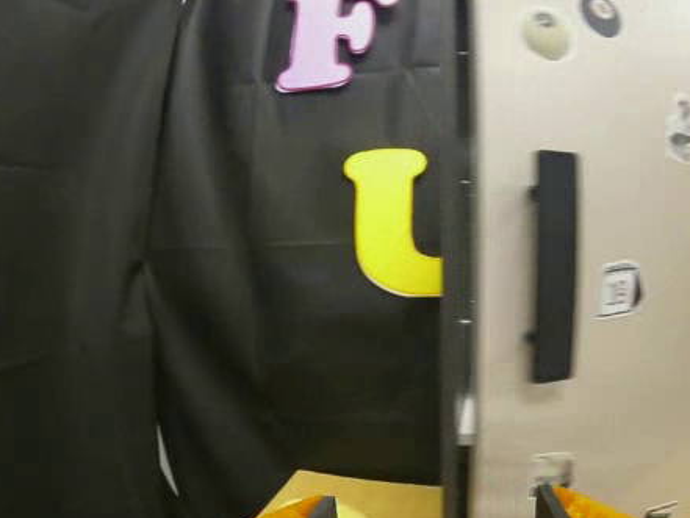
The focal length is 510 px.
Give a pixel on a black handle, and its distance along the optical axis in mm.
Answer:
(553, 266), 346 mm

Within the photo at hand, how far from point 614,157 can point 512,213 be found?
11.0cm

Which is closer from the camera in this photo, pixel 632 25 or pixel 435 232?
pixel 632 25

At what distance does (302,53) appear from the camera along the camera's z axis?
1069 millimetres

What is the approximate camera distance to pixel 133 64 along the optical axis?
116.3 centimetres

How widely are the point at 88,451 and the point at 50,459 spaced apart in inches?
4.60

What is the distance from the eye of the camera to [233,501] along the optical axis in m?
1.187

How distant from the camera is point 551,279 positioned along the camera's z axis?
34.7cm

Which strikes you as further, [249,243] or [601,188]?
[249,243]

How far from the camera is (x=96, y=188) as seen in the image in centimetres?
110.1

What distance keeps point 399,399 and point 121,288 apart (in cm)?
74.5

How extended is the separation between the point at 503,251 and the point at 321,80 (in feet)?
2.773

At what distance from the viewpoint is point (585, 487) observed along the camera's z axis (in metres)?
0.375

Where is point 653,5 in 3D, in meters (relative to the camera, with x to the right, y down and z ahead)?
(0.280, -0.281, 0.350)

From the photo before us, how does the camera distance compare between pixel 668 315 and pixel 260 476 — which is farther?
pixel 260 476

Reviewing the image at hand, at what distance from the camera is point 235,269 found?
43.57 inches

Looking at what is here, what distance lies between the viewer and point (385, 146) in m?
0.990

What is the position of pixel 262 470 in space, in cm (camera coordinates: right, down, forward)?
(-22.9, 59.5, 114.1)
